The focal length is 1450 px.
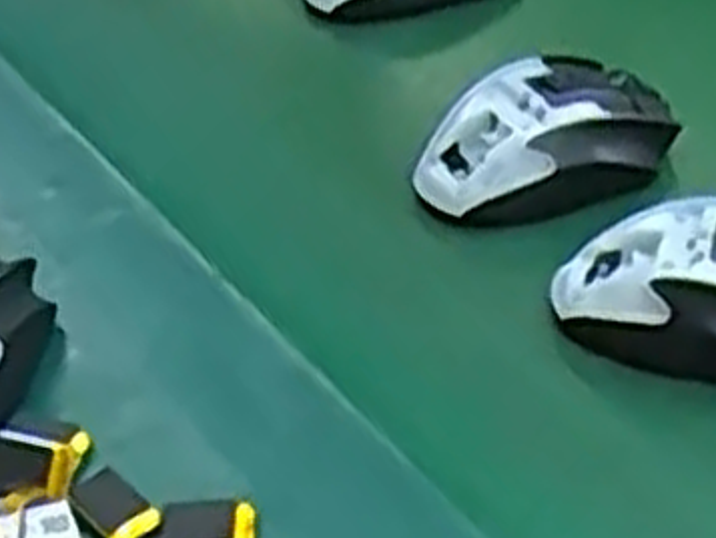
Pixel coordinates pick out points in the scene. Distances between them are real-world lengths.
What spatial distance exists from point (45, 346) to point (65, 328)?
2.5 cm

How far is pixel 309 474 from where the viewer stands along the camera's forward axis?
1.629 feet

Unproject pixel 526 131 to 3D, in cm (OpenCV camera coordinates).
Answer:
(7.1, -5.8, 62.5)

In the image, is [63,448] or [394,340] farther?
[394,340]

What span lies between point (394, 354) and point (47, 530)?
173mm

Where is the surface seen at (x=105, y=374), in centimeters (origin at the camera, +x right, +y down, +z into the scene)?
(-9.9, 4.1, 56.0)

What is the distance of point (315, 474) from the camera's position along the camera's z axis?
0.497m

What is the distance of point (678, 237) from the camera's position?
55.2cm

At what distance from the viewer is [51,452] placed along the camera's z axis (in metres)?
0.507

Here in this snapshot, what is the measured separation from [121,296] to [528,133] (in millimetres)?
185

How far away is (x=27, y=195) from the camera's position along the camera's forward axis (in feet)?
2.115

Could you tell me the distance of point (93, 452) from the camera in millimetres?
524

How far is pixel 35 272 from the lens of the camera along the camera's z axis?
600mm

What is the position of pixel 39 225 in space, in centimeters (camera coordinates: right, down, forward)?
(-14.0, -1.9, 63.1)

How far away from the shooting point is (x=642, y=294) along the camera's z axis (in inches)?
21.58

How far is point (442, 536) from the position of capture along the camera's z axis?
0.470 m

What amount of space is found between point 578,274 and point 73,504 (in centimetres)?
21.9

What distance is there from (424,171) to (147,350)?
0.155m

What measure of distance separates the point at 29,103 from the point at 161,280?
142 millimetres
